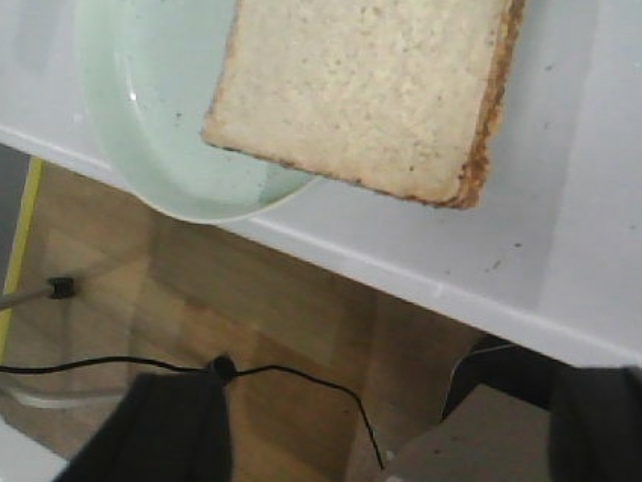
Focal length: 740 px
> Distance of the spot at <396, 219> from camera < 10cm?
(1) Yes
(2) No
2
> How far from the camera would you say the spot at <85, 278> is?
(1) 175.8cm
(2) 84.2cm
1
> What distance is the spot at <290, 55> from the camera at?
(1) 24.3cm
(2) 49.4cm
1
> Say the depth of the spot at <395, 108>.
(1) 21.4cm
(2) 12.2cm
1
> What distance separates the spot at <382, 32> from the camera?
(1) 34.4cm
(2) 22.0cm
2
